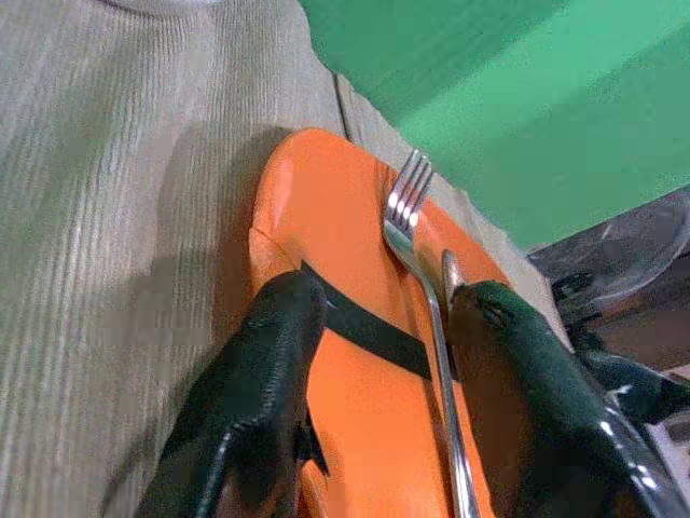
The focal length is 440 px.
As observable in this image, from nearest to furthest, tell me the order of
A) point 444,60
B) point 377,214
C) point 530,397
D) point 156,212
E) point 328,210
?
point 530,397, point 156,212, point 328,210, point 377,214, point 444,60

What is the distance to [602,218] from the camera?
535 millimetres

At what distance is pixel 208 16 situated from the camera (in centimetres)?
17.0

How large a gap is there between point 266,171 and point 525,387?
0.107m

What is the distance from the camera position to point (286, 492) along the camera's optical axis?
0.240 ft

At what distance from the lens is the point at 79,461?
7.7 centimetres

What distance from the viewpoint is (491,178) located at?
1.366 feet

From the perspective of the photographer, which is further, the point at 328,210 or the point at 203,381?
the point at 328,210

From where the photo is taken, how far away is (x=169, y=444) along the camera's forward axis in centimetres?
6.5

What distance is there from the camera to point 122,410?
8.6cm

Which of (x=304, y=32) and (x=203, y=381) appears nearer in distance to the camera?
(x=203, y=381)

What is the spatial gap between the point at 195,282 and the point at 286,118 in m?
0.104

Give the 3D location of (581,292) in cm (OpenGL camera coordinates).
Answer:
(48.5, -7.1, -90.4)

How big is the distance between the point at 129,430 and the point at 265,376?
0.039m

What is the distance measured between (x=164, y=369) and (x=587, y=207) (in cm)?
52.3

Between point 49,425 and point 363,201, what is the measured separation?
15.5cm

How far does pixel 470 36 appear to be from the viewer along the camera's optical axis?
0.277m

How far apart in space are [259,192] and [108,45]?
0.193ft

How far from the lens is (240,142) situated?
0.155 metres

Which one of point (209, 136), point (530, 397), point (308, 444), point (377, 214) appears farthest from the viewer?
point (377, 214)

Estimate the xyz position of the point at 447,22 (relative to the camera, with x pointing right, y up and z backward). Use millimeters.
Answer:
(61, 144, -265)

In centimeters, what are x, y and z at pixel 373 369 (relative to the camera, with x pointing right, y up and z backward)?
(0.9, -3.9, -15.6)

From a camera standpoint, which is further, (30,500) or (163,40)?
(163,40)
